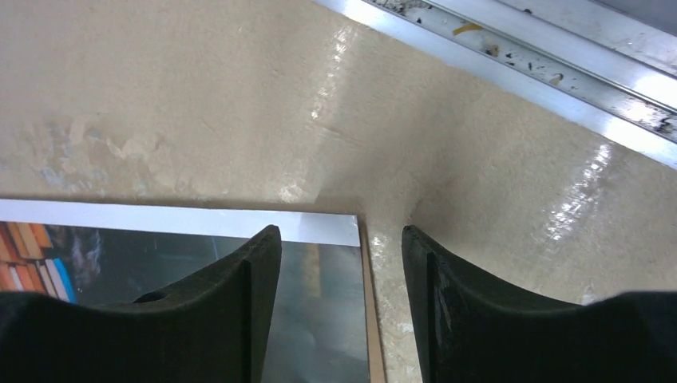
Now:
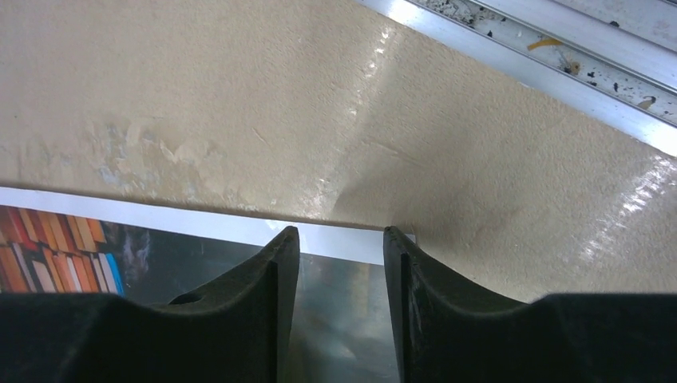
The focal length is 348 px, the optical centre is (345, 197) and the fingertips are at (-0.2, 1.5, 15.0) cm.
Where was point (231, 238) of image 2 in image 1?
[184, 231]
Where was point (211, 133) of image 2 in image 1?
[159, 126]
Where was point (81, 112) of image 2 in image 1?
[17, 111]
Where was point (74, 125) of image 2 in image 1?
[11, 126]
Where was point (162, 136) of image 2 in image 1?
[108, 132]
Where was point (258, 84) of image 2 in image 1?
[202, 74]
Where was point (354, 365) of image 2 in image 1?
[313, 345]
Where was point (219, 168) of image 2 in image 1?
[168, 161]
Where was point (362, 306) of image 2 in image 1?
[315, 285]
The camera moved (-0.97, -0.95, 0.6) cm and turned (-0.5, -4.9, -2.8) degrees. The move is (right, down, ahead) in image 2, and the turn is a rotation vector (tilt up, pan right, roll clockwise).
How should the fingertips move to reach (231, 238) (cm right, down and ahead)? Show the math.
Same point in image 1: (184, 231)
Lens distortion: small
Without the rotation = (184, 231) rotated by (0.5, 4.9, 2.8) degrees = (218, 220)
Parallax in y = 220 - 238 = -18 px
Pixels from centre = 220 - 197 = 23 px
Depth = (focal length * move down - pixels from centre * move ahead) / parallax = (348 * (-0.95) - 23 * 0.6) / (-18) = (-330.6 - 13.8) / (-18) = -344.4 / (-18) = 19.1 cm
Right of the camera = (x - centre x) * depth / focal length = (231 - 345) * 19.1 / 348 = -6.3 cm
Down from the camera = (y - centre y) * depth / focal length = (238 - 197) * 19.1 / 348 = 2.3 cm
Offset = (right, down, depth) - fingertips = (-6.3, 2.3, 19.1) - (-0.2, 1.5, 15.0) = (-6.1, 0.8, 4.1) cm
If I closed now, would that point be between the fingertips? no
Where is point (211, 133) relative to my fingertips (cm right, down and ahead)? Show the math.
Same point in image 1: (159, 126)
Lens distortion: small
Without the rotation = (159, 126) rotated by (0.5, 4.9, 2.8) degrees = (199, 118)
Parallax in y = 118 - 133 = -15 px
Pixels from centre = 118 - 197 = -79 px
Depth = (focal length * move down - pixels from centre * move ahead) / parallax = (348 * (-0.95) - (-79) * 0.6) / (-15) = (-330.6 - (-47.4)) / (-15) = -283.2 / (-15) = 18.9 cm
Right of the camera = (x - centre x) * depth / focal length = (211 - 345) * 18.9 / 348 = -7.3 cm
Down from the camera = (y - centre y) * depth / focal length = (133 - 197) * 18.9 / 348 = -3.5 cm
Offset = (right, down, depth) - fingertips = (-7.3, -3.5, 18.9) - (-0.2, 1.5, 15.0) = (-7.1, -5.0, 3.9) cm
If I closed now, would that point be between the fingertips? no
